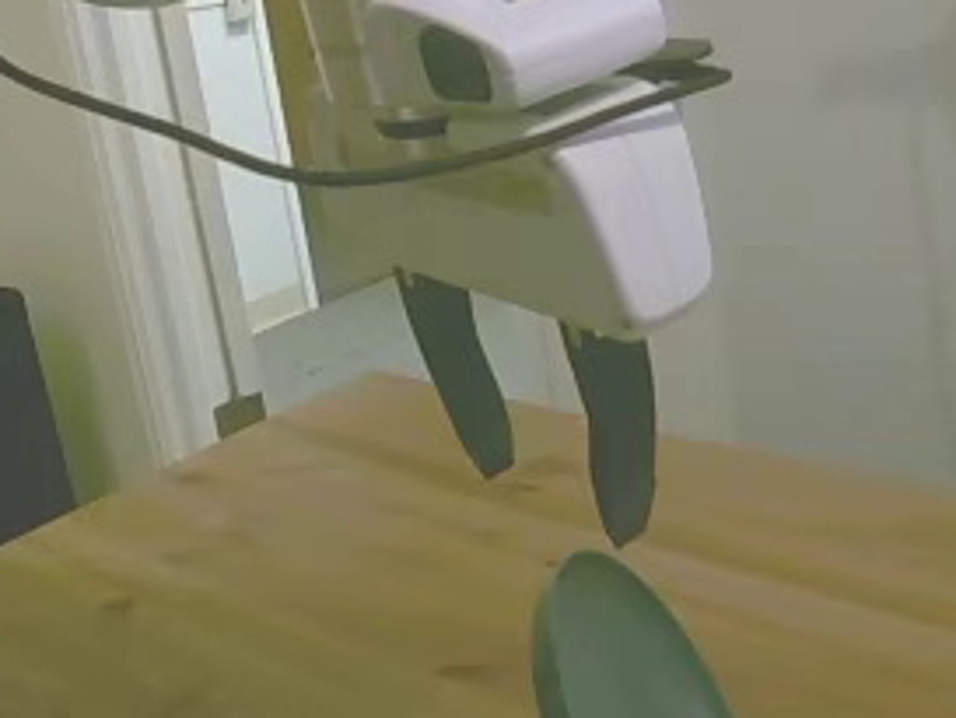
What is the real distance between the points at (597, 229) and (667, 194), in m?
0.027
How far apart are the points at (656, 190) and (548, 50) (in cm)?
5.4
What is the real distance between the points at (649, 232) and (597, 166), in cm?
2.7
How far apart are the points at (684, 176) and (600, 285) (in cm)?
4.2
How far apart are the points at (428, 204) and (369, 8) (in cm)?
8.8
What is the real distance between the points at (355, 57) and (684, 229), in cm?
12.0
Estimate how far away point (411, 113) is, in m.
0.460
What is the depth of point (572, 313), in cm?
44.4
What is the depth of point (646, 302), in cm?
41.8
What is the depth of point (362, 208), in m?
0.541
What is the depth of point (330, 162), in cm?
55.0
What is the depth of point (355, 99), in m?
0.454
